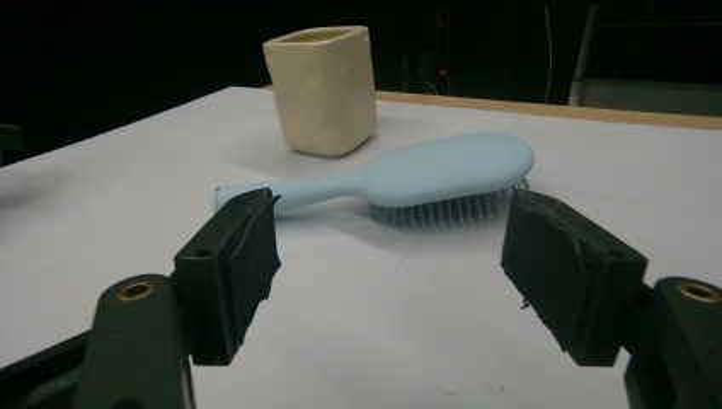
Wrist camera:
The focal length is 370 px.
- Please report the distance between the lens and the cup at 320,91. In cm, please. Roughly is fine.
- 32 cm
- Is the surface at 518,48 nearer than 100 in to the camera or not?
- yes
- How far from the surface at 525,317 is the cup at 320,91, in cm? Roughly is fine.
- 24 cm
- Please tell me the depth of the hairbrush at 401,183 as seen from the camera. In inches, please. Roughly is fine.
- 9 in
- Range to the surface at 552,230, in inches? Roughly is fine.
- 3 in
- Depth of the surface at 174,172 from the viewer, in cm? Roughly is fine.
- 38 cm
